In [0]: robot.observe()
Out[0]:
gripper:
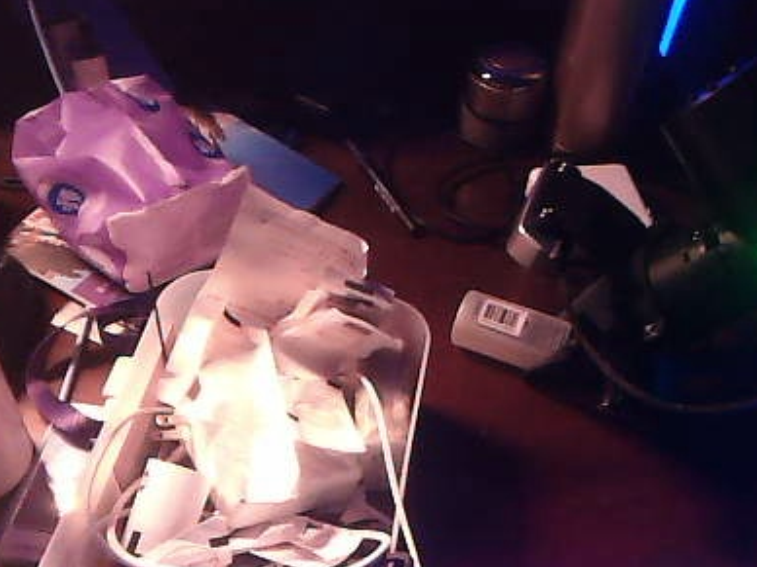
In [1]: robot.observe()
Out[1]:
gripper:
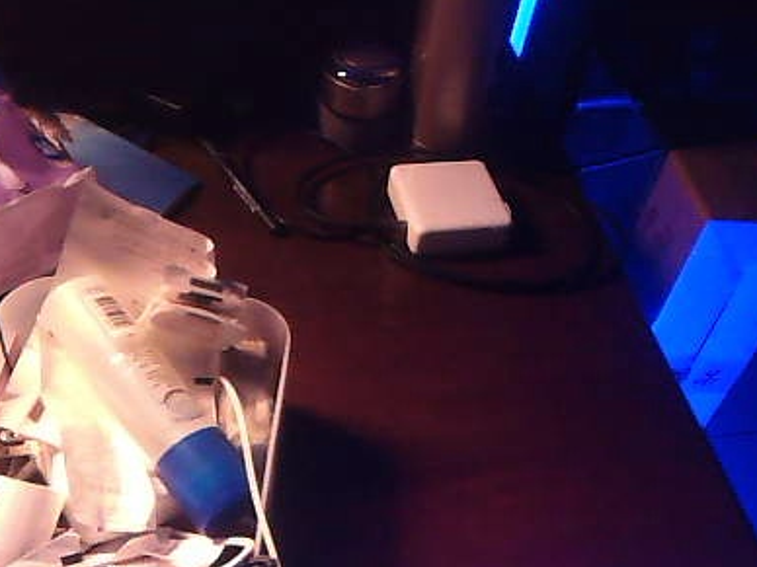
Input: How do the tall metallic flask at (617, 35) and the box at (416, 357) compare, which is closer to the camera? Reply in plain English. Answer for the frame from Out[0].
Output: The box, by the look of it.
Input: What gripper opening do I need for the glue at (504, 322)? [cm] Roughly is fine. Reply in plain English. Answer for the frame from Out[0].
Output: I'd estimate 4 cm.
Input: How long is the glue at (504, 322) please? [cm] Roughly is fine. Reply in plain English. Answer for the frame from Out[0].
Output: Looks like 8 cm.
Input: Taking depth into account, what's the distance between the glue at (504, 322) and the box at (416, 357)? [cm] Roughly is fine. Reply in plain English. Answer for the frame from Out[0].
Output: Around 10 cm, point to point.
